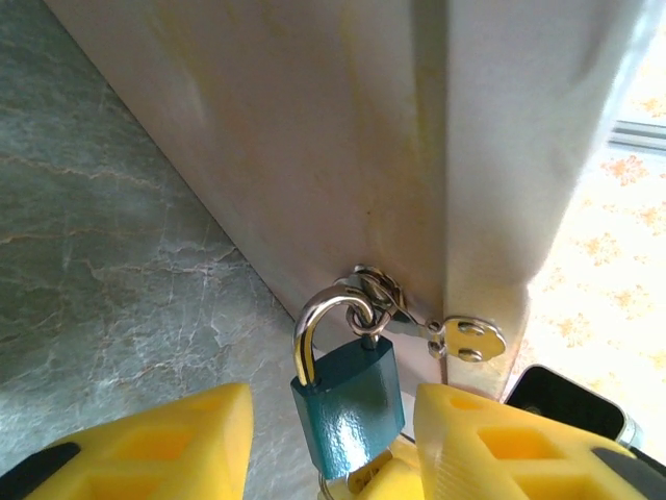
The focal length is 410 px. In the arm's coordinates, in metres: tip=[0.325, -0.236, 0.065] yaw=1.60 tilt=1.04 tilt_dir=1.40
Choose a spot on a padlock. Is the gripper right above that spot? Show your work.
Padlock: at (346, 391)
Where the gripper would land: (333, 402)
Offset right in the picture ≈ 0.003 m
Offset up in the picture ≈ 0.002 m
Picture right, in the arm's axes = (cos(yaw), sin(yaw)) = (cos(1.60), sin(1.60)) = (-0.029, 1.000)
Picture up, in the arm's axes = (-sin(yaw), cos(yaw)) = (-1.000, -0.029)
Move = offset right × picture right + offset up × picture up = 0.003 × (-0.029, 1.000) + 0.002 × (-1.000, -0.029) = (-0.002, 0.003) m
New position = tip + move = (0.325, -0.236) + (-0.002, 0.003) = (0.323, -0.233) m
Length of the move = √((-0.002)² + 0.003²) = 0.004 m
Lined up (within 0.02 m)? 0.004 < 0.02, so yes
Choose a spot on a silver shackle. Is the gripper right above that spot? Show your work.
Silver shackle: at (338, 294)
Where the gripper would land: (333, 402)
Offset right in the picture ≈ 0.014 m
Offset up in the picture ≈ 0.019 m
Picture right, in the arm's axes = (cos(yaw), sin(yaw)) = (cos(1.60), sin(1.60)) = (-0.029, 1.000)
Picture up, in the arm's axes = (-sin(yaw), cos(yaw)) = (-1.000, -0.029)
Move = offset right × picture right + offset up × picture up = 0.014 × (-0.029, 1.000) + 0.019 × (-1.000, -0.029) = (-0.019, 0.013) m
New position = tip + move = (0.325, -0.236) + (-0.019, 0.013) = (0.306, -0.223) m
Length of the move = √((-0.019)² + 0.013²) = 0.023 m
Lined up (within 0.02 m)? 0.023 ≥ 0.02, so no
